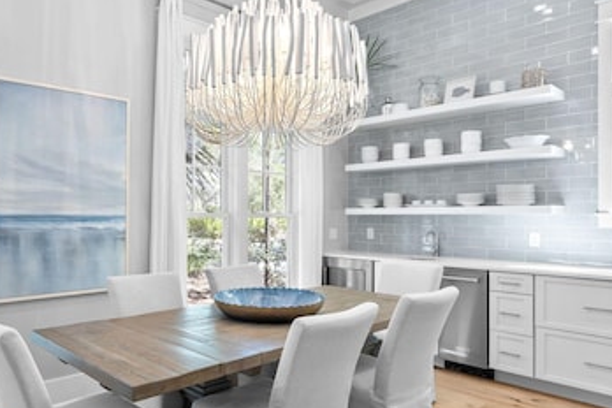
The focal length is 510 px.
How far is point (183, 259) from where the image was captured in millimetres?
3635

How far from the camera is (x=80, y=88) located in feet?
10.3

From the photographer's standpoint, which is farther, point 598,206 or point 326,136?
point 598,206

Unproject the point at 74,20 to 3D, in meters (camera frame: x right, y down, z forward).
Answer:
(-1.51, -1.20, 3.13)

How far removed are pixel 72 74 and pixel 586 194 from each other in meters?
3.68

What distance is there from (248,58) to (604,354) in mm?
2912

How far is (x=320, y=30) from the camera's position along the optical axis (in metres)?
2.48

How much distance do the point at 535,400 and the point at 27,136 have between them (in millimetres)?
3696

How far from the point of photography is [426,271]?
3388 mm

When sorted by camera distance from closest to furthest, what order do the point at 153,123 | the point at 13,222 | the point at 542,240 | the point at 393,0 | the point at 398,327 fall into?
the point at 398,327 < the point at 13,222 < the point at 153,123 < the point at 542,240 < the point at 393,0

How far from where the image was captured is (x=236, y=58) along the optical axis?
2.39 meters

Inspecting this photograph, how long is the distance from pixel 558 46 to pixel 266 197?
8.28 ft

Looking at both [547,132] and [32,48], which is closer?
[32,48]

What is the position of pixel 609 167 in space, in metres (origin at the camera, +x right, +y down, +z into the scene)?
(2.06, -0.25, 4.02)

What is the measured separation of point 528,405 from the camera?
3.58 m

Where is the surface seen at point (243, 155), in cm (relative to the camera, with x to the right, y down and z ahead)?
(-56, -41, 437)

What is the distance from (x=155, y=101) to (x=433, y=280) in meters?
2.22

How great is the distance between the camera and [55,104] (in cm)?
299

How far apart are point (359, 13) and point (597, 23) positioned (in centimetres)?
209

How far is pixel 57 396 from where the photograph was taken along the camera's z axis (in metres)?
2.99

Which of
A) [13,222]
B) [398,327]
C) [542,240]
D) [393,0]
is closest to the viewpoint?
[398,327]

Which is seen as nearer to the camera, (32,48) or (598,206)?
(32,48)

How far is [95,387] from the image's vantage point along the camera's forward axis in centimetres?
323
